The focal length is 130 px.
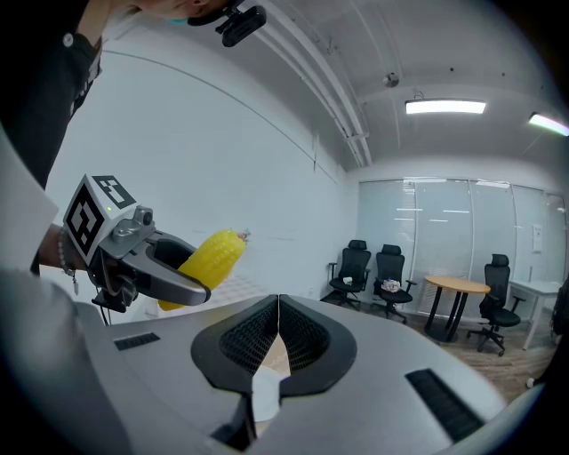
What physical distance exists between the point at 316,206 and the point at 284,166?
70.6 centimetres

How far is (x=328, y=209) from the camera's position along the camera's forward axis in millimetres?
1980

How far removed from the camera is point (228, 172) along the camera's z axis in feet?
2.819

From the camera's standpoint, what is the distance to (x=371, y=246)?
7.215 feet

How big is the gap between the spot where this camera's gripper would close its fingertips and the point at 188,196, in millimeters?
831

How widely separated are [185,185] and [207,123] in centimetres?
45.0

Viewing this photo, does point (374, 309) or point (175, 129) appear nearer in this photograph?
point (175, 129)

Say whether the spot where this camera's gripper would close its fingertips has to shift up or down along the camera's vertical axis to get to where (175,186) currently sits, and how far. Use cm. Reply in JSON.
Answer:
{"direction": "up", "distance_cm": 27.9}

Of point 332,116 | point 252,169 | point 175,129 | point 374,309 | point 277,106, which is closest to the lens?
point 175,129

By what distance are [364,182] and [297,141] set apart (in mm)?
1756

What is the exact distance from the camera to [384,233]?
2.070 metres

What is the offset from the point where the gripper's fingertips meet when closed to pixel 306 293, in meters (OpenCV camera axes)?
(0.312, 0.858, 1.573)

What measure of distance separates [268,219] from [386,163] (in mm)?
2578

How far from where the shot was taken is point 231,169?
2.857 ft

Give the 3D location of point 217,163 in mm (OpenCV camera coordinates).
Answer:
(-439, -418, 794)

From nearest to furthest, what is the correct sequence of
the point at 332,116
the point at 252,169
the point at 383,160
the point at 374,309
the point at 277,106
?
the point at 252,169 < the point at 277,106 < the point at 332,116 < the point at 374,309 < the point at 383,160

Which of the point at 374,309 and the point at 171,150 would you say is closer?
the point at 171,150

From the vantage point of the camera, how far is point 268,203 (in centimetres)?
113.0

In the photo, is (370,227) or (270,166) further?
(370,227)

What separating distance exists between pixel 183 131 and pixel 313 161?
1442mm

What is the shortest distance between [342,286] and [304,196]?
147.3cm

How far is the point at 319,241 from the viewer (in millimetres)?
1826

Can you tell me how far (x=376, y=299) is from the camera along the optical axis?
6.343ft

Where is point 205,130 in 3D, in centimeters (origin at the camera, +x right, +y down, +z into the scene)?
(-51.0, -63.0, 70.0)

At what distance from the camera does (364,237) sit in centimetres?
229.8

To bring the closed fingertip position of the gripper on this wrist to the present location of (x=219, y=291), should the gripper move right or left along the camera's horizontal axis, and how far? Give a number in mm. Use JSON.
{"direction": "left", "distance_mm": 339}

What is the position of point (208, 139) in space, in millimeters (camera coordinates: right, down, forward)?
(-492, -571, 725)
